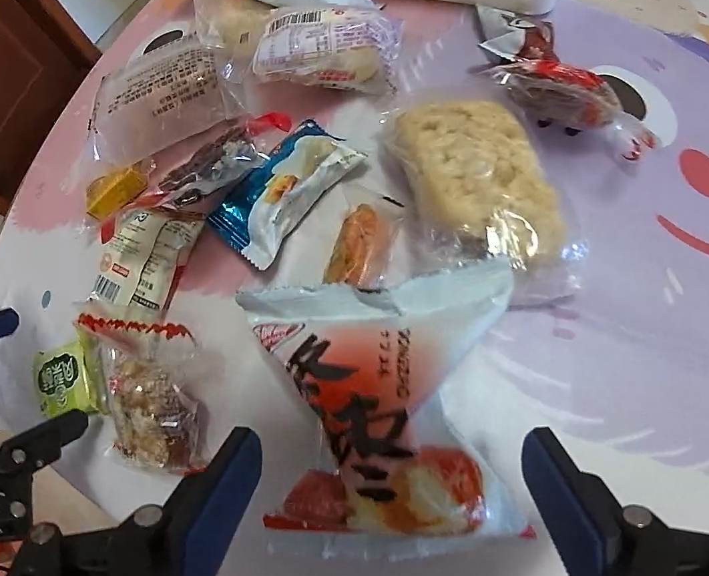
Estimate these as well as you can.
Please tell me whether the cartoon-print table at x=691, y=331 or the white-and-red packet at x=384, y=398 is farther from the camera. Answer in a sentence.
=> Checking the cartoon-print table at x=691, y=331 against the white-and-red packet at x=384, y=398, the farther from the camera turns out to be the cartoon-print table.
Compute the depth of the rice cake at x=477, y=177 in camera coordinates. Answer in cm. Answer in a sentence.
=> In camera coordinates, the rice cake at x=477, y=177 has a depth of 14.9 cm.
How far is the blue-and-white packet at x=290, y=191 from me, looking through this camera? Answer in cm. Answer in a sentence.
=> The photo places the blue-and-white packet at x=290, y=191 at a depth of 17.1 cm.
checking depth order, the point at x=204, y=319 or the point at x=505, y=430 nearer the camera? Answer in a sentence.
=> Out of the point at x=204, y=319 and the point at x=505, y=430, closest to the camera is the point at x=505, y=430.
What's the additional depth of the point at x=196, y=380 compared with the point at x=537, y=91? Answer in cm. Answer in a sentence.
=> Seen from the camera, the point at x=196, y=380 lies further off than the point at x=537, y=91 by about 2.7 cm.
